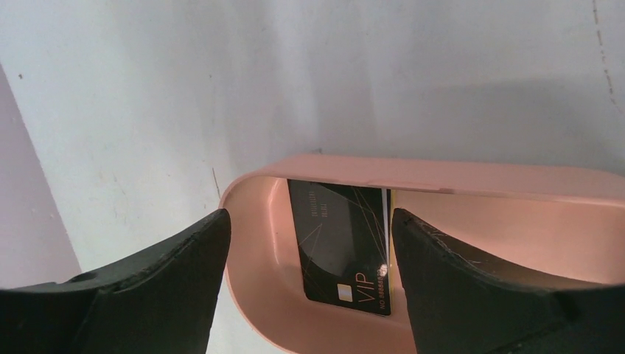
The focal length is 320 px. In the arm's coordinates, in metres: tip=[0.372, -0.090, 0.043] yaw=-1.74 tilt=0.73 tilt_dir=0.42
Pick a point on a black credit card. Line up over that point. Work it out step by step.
Black credit card: pixel (339, 212)
Spot straight below the gripper: (336, 195)
Error right in the image ≈ 0.002 m
Error up in the image ≈ -0.009 m
Image right, in the arm's axes = (cos(yaw), sin(yaw)) = (cos(-1.74), sin(-1.74)) = (-0.168, -0.986)
Image up, in the arm's axes = (-sin(yaw), cos(yaw)) = (0.986, -0.168)
Move = error right × image right + error up × image up = 0.002 × (-0.168, -0.986) + (-0.009) × (0.986, -0.168) = (-0.009, 0.000) m
New position = tip + move = (0.372, -0.090) + (-0.009, 0.000) = (0.363, -0.090) m
Length of the move = √((-0.009)² + 0.000²) = 0.009 m
Lined up before the move (within 0.02 m)? 0.009 < 0.02, so yes
